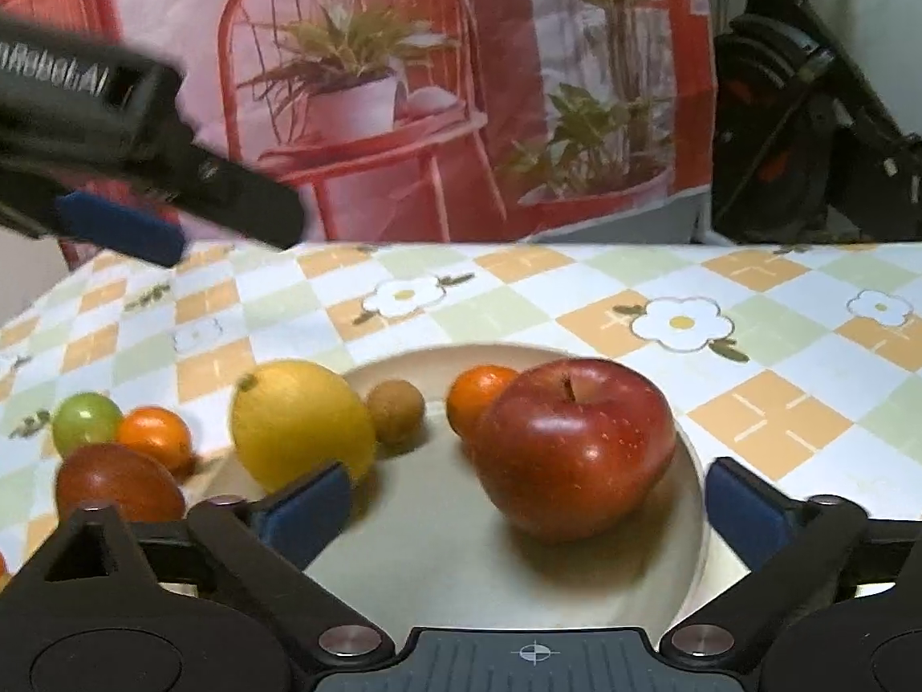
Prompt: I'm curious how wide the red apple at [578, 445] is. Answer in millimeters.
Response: 64 millimeters

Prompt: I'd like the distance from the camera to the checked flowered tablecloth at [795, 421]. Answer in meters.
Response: 0.246 meters

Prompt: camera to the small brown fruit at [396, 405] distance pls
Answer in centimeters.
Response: 25.0 centimeters

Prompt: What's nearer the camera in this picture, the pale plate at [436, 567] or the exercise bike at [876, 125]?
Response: the pale plate

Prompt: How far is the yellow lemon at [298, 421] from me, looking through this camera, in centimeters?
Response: 20.5 centimeters

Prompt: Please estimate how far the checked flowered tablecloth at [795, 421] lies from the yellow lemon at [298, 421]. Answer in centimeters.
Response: 20.6 centimeters

